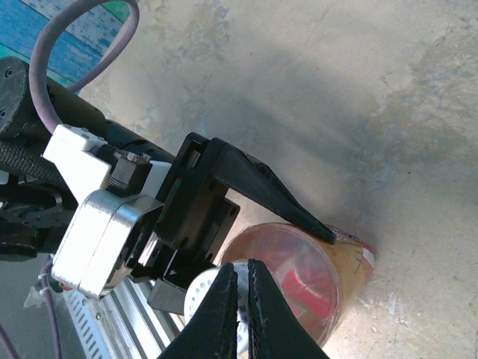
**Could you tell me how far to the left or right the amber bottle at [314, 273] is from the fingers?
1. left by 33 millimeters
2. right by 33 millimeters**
2

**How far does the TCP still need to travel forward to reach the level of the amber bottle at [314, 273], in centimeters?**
3.0 centimeters.

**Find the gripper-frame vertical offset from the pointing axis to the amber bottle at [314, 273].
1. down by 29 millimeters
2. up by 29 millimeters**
1

